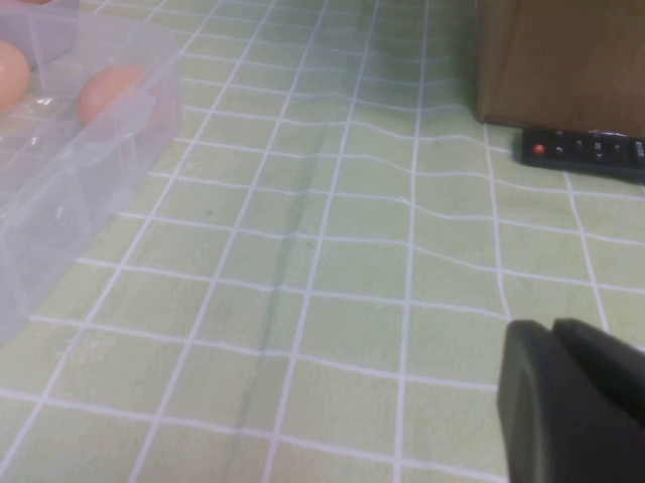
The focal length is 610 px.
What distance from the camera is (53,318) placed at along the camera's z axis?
279 millimetres

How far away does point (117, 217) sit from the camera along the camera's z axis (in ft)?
1.092

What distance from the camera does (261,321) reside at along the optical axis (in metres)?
0.282

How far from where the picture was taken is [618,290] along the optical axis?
0.306 metres

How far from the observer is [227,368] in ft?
0.856

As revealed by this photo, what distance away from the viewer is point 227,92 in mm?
441

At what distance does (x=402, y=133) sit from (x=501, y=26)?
88 millimetres

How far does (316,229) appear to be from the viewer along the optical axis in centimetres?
33.1

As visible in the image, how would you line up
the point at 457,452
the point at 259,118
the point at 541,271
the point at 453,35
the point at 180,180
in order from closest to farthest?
the point at 457,452 → the point at 541,271 → the point at 180,180 → the point at 259,118 → the point at 453,35

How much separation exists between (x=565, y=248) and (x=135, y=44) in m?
0.274

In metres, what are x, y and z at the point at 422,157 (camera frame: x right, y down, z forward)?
(0.069, -0.058, 0.388)

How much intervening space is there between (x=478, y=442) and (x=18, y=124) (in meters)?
0.324

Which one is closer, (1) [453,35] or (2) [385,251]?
(2) [385,251]

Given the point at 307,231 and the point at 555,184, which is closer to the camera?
the point at 307,231

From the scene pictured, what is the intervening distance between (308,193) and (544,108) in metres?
0.172

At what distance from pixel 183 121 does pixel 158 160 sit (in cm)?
4.8

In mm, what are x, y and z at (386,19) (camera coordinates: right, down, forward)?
(65, -206, 550)

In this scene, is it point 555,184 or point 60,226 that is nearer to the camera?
point 60,226

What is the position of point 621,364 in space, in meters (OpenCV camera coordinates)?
(0.047, 0.018, 0.094)

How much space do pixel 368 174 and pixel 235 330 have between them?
143mm

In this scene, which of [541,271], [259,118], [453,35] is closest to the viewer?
[541,271]

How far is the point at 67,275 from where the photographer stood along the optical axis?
0.981 ft

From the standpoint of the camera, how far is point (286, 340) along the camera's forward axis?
0.896 ft
